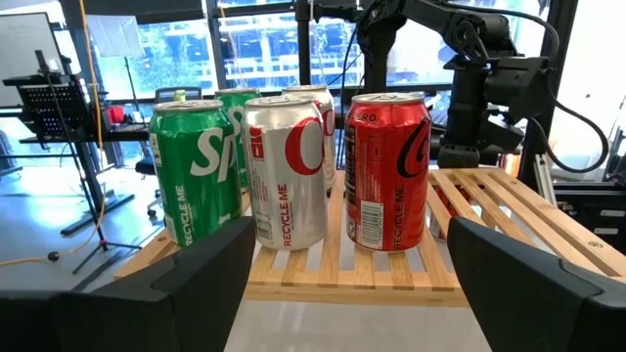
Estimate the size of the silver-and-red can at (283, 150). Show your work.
Actual span ≈ 12.2 cm
Edge pixels: (279, 97), (293, 250)
Span in the image = √((293 - 279)² + (250 - 97)²) = 154 px
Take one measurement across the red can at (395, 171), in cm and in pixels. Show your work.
Actual span ≈ 6.0 cm
Edge pixels: (347, 169), (427, 173)
Span in the image = √((427 - 347)² + (173 - 169)²) = 80 px
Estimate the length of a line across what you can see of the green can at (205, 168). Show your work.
Actual span ≈ 5.9 cm
Edge pixels: (159, 177), (236, 163)
Span in the image = √((236 - 159)² + (177 - 163)²) = 78 px
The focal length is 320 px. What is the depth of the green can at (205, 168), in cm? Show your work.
Depth = focal length × actual span / span in the image = 320 × 5.9 / 78 = 24.2 cm
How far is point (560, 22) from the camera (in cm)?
56.3
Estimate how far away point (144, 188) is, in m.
3.376
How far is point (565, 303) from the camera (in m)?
0.060
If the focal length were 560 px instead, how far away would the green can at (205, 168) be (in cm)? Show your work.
Depth = focal length × actual span / span in the image = 560 × 5.9 / 78 = 42.4 cm
